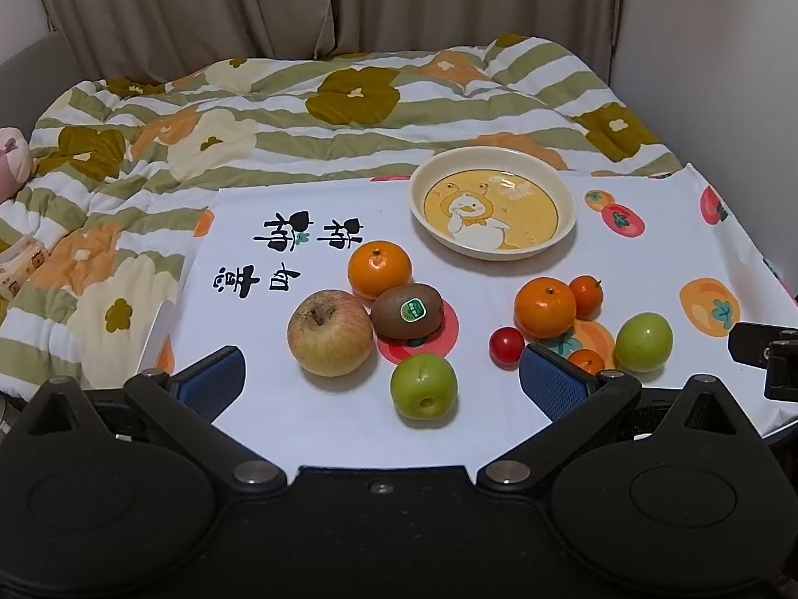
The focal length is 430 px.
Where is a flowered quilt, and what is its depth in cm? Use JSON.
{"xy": [135, 160], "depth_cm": 101.2}
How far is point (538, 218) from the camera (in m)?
0.486
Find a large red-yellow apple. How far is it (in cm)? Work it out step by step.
Position in the image: (329, 331)
Edge pixels: (304, 300), (356, 368)
Apparent span = √((356 - 304)² + (368 - 300)²) = 86 px
Real span ≈ 7.2 cm
Depth = focal length · real span / apparent span = 430 · 7.2 / 86 = 36.0 cm
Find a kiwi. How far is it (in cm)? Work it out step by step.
Position in the image: (405, 313)
Edge pixels: (402, 285), (411, 339)
Apparent span = √((411 - 402)² + (339 - 285)²) = 55 px
Real span ≈ 4.9 cm
Depth = focal length · real span / apparent span = 430 · 4.9 / 55 = 38.3 cm
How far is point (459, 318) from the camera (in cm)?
40.3
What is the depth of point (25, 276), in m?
0.680
